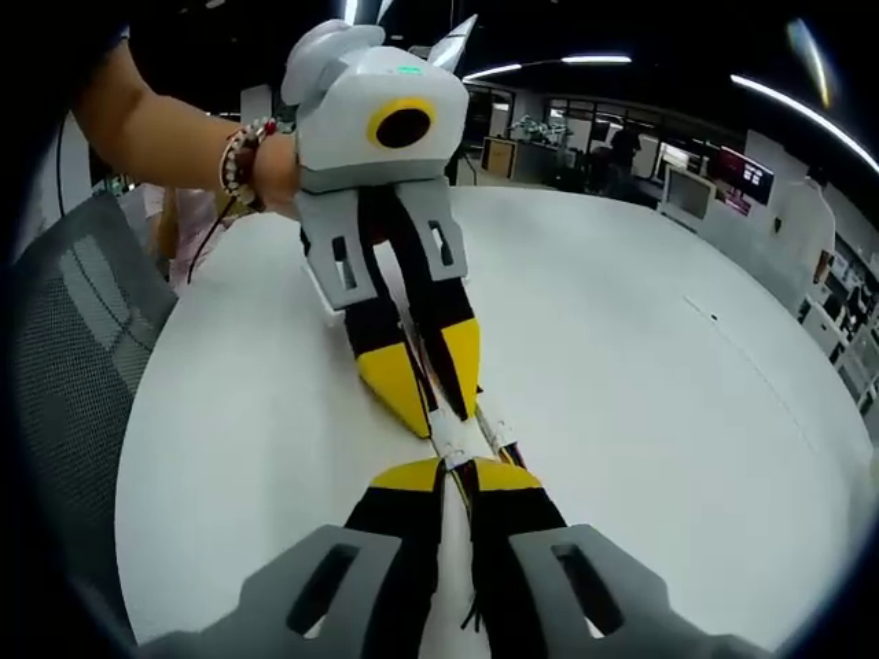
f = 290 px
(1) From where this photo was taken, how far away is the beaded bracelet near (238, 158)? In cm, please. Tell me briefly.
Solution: The camera is 12.6 centimeters from the beaded bracelet near (238, 158).
